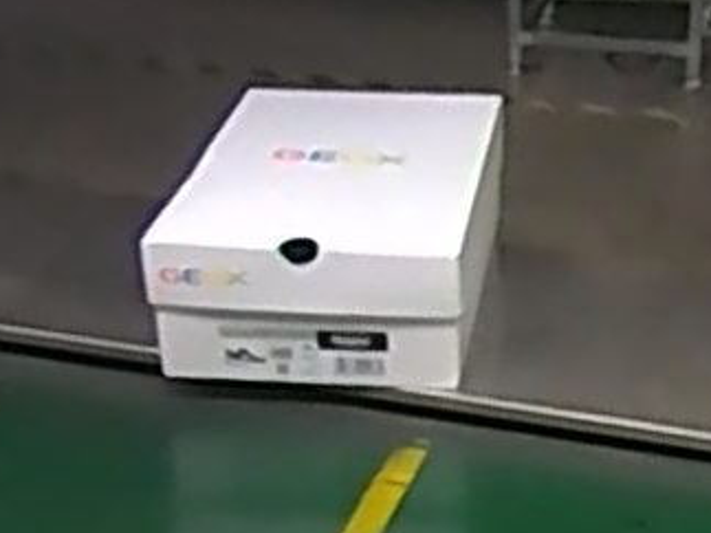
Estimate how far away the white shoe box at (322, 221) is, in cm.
119.5
